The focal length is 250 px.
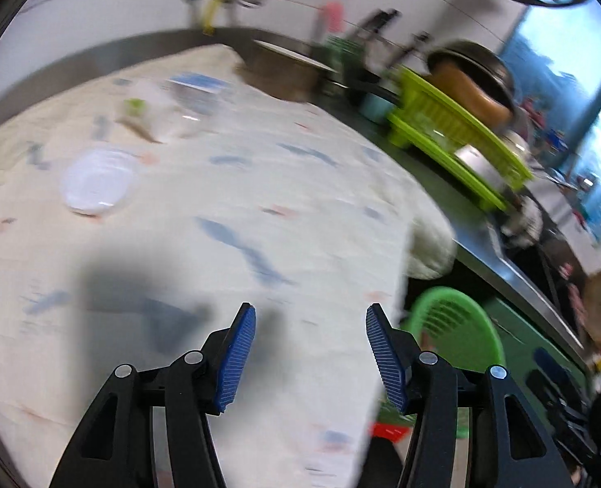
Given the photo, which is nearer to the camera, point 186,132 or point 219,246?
point 219,246

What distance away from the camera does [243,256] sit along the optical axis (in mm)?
212

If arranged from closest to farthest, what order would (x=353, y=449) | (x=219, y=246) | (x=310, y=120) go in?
(x=353, y=449) → (x=219, y=246) → (x=310, y=120)

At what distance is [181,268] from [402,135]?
53.6cm

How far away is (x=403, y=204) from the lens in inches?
13.74

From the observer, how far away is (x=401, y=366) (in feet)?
0.24

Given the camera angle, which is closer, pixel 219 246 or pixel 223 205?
pixel 219 246

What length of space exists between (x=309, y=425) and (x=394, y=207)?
29.3 centimetres

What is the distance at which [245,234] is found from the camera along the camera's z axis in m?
0.23

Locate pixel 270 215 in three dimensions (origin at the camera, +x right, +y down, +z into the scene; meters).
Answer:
(-0.031, -0.029, 0.251)

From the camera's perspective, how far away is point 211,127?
0.31m

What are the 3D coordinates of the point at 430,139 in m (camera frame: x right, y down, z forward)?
(0.297, -0.243, 0.487)

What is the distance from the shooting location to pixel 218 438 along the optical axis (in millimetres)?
120

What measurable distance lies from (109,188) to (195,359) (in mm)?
223

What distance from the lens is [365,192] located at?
13.17 inches

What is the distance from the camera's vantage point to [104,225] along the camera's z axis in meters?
0.18

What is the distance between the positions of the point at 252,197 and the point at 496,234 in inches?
23.02

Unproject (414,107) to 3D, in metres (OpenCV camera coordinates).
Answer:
(0.248, -0.303, 0.454)

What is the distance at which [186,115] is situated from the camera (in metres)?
0.31

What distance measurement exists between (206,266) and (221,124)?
0.23 meters

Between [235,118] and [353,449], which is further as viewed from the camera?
[235,118]

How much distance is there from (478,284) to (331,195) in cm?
39.3

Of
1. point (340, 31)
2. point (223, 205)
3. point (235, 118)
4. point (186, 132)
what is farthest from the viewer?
point (340, 31)
